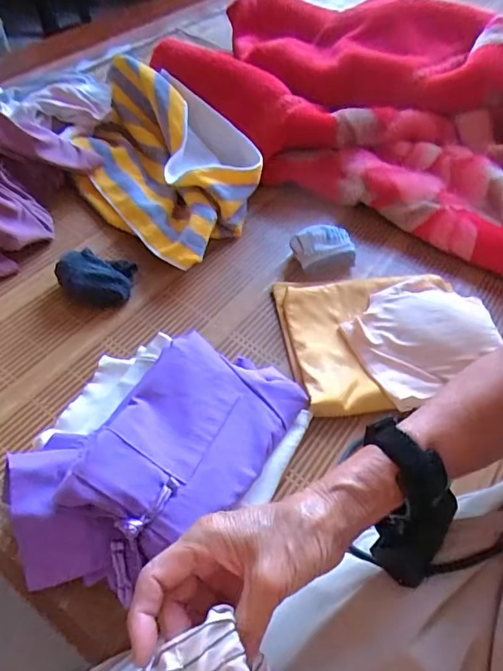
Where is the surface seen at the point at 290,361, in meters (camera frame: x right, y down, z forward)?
(0.045, 0.031, 0.537)

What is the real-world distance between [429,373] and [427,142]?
1.359 ft

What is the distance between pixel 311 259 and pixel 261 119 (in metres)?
0.268

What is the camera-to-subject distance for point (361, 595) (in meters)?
0.309

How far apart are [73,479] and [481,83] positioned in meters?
0.752

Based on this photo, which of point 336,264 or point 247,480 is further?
point 336,264

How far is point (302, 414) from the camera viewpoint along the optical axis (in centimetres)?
47.8

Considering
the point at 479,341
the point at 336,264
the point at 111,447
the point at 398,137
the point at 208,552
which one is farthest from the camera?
the point at 398,137

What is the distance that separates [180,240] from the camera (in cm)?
58.7

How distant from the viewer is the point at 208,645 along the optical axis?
239 mm

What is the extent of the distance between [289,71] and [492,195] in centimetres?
38.8

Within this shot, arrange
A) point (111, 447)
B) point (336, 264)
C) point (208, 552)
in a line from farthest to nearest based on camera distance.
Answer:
1. point (336, 264)
2. point (111, 447)
3. point (208, 552)

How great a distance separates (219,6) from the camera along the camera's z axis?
103.4cm

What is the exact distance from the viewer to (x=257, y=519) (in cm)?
27.3

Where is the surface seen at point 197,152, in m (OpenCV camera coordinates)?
(-0.084, -0.283, 0.715)

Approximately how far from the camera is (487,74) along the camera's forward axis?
26.59 inches

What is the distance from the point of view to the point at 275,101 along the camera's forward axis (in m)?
0.677

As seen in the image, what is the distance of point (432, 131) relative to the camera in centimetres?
72.4

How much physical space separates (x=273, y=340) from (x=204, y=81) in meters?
0.462

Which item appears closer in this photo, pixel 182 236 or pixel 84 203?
pixel 182 236

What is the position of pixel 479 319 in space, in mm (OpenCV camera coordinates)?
(259, -18, 525)

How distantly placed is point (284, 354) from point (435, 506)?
26.7 centimetres

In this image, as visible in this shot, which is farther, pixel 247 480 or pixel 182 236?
pixel 182 236
